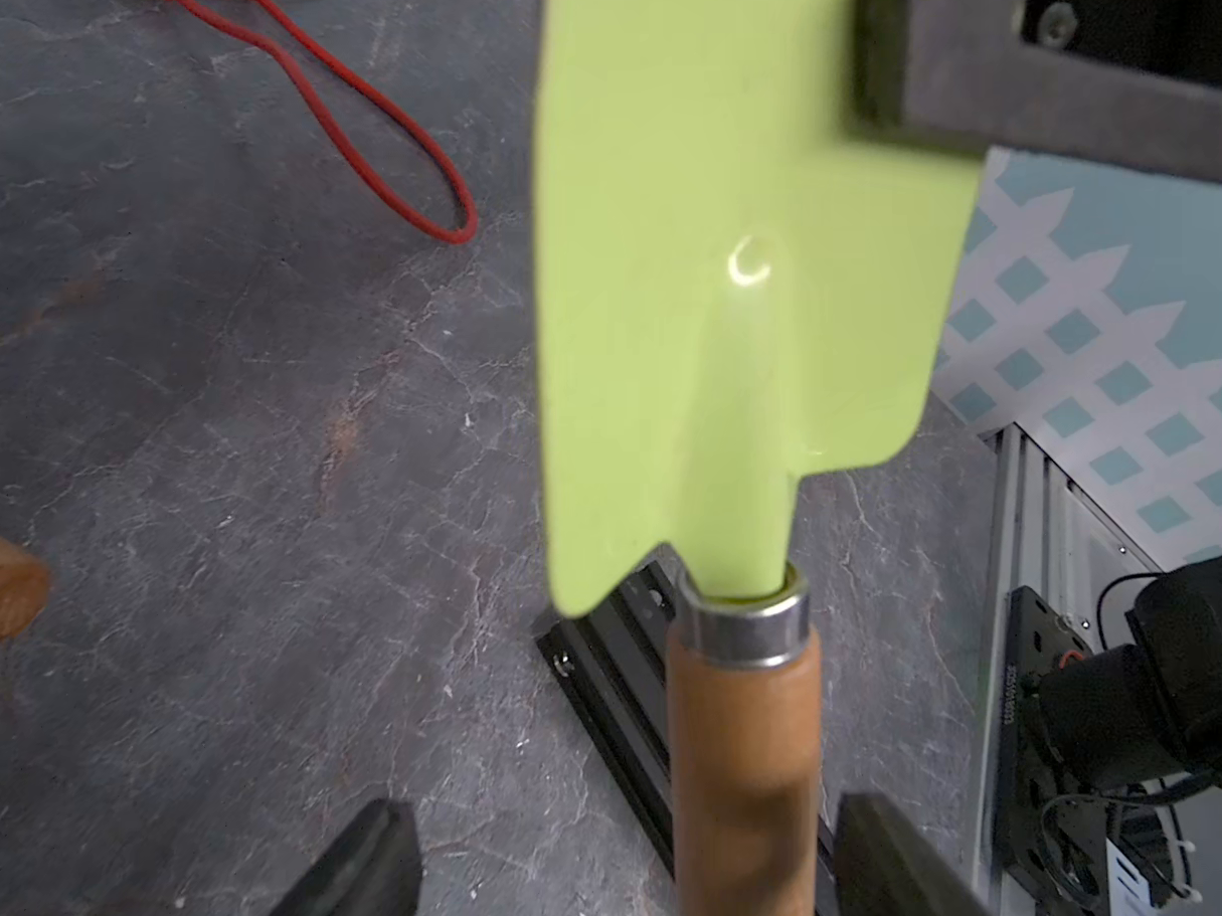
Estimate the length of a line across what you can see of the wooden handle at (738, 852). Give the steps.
Actual size ≈ 2.0 cm
Opposite edges: (675, 852), (817, 852)
Size in the image = 817 − 675 = 142 px
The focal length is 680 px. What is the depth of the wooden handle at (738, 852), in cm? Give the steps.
Depth = focal length × actual size / size in the image = 680 × 2.0 / 142 = 9.6 cm
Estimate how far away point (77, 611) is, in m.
0.193
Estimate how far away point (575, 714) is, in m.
0.256
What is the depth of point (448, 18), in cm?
48.2
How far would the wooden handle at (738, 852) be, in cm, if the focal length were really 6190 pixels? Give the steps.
Depth = focal length × actual size / size in the image = 6190 × 2.0 / 142 = 87.2 cm
